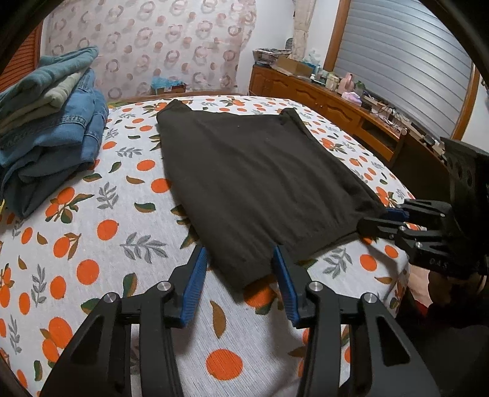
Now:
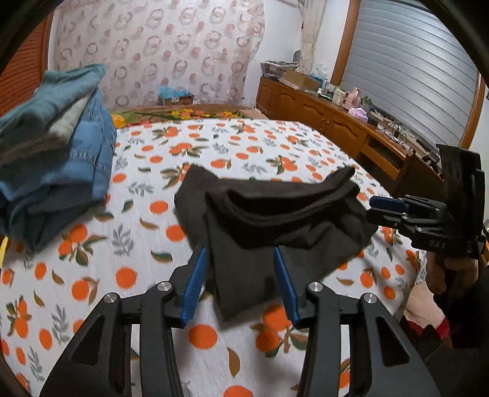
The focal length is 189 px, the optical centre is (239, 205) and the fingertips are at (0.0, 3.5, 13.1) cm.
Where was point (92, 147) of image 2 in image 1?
[83, 113]
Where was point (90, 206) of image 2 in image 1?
[79, 171]
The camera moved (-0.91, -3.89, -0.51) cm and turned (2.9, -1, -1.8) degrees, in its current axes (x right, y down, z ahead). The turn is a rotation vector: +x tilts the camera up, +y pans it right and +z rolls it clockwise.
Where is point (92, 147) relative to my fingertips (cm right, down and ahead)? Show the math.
In image 1: (83, 113)
Lens distortion: too large to triangulate
Depth ≈ 15.1 cm
Right of the camera ≈ -16.0 cm
Down from the camera ≈ -6.3 cm
Offset = (right, down, depth) - fingertips = (-16.0, -6.3, 15.1) - (0.0, 3.5, 13.1) = (-16.0, -9.8, 2.0) cm
Is that point where the fingertips would close? no
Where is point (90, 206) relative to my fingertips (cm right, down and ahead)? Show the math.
In image 1: (79, 171)
Lens distortion: too large to triangulate
Depth ≈ 16.8 cm
Right of the camera ≈ -17.1 cm
Down from the camera ≈ 0.1 cm
Offset = (right, down, depth) - fingertips = (-17.1, 0.1, 16.8) - (0.0, 3.5, 13.1) = (-17.1, -3.4, 3.7) cm
Is that point where the fingertips would close? no
